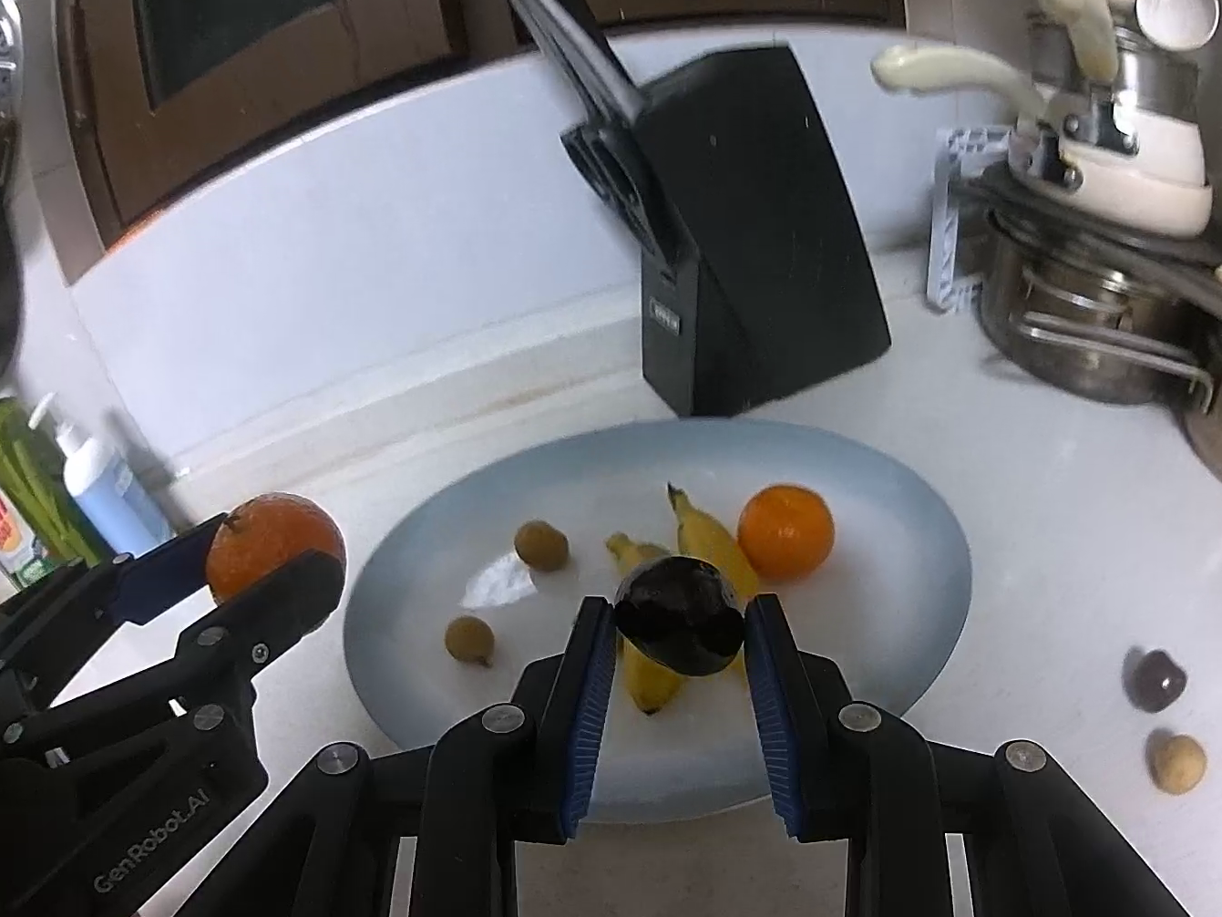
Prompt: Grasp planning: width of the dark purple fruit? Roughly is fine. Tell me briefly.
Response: 29 mm or so.

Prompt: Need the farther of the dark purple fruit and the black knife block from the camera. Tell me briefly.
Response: I think the black knife block.

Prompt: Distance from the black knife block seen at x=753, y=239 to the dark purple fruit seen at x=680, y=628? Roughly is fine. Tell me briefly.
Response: About 248 mm apart.

